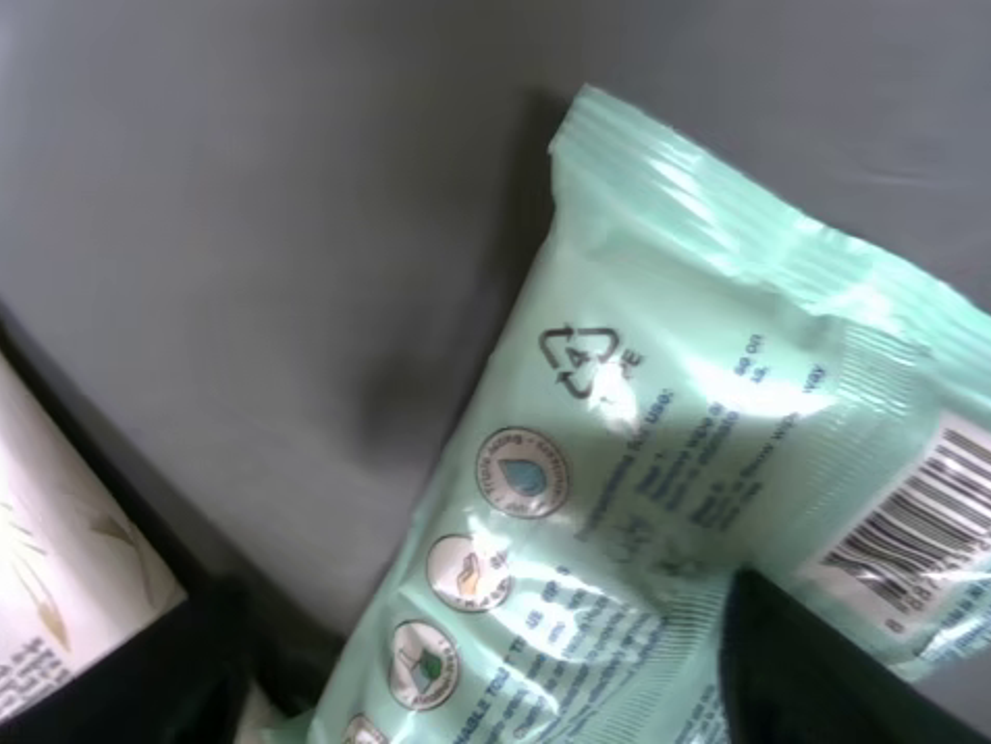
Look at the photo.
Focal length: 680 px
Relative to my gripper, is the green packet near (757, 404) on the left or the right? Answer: right
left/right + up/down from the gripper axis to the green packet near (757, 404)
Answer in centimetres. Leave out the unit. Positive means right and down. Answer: [4.0, -2.6]
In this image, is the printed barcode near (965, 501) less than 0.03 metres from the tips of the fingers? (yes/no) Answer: No.
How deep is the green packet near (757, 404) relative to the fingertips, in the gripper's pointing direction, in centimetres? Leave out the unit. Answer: 1.2
